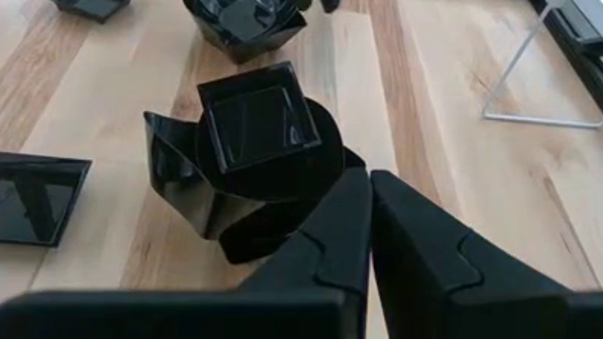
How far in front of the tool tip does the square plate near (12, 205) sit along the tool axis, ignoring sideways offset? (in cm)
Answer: 15.0
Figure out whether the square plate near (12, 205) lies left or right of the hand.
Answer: left
